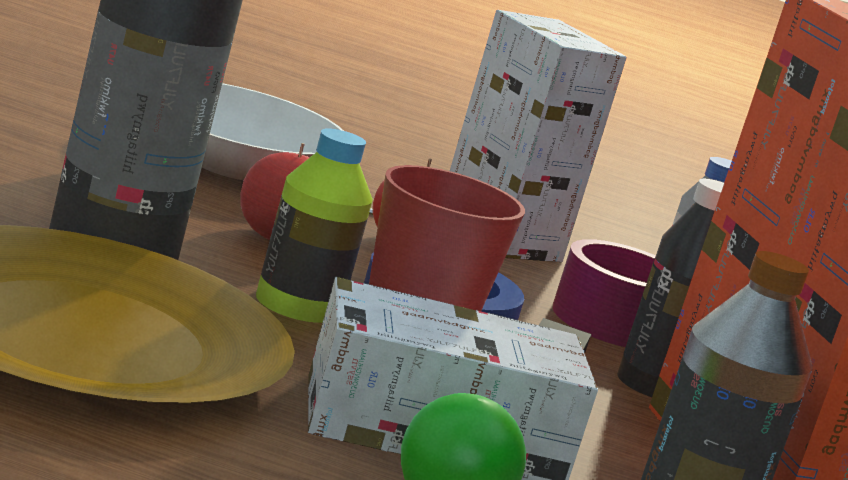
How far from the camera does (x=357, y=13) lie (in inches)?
88.04

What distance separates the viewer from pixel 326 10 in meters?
2.20

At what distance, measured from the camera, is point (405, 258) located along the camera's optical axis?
1153 millimetres

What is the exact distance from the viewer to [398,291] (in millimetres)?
1162

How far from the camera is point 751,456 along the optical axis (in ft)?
3.32

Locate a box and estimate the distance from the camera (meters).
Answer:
[538, 124], 1.431 meters

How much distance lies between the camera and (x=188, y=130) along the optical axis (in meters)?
1.20

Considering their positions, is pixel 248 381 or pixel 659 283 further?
pixel 659 283

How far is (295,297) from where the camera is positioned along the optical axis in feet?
3.98

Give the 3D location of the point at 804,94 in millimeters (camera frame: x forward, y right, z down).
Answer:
(1115, 226, -87)

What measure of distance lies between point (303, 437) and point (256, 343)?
0.10 m

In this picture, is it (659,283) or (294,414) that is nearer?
(294,414)

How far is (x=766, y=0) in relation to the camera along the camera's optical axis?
3387 mm

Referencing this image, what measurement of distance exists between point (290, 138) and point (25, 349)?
543 mm

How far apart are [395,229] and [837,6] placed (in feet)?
0.98

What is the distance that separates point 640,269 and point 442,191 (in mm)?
250

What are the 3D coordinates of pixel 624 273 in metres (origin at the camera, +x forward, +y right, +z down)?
(1.414, 0.151, 0.025)

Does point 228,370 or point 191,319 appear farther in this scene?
point 191,319
